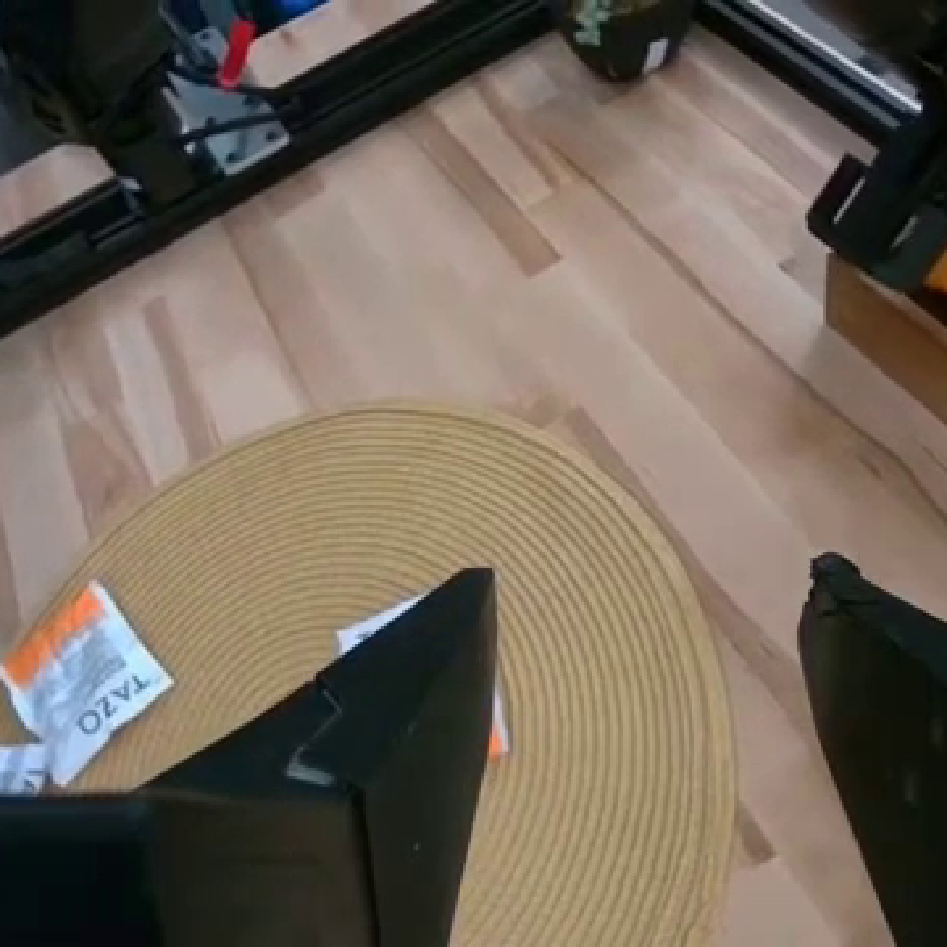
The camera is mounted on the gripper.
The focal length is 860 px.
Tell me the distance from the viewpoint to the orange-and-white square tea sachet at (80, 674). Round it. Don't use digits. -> Sixteen inches.
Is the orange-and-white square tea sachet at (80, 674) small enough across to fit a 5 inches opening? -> Yes.
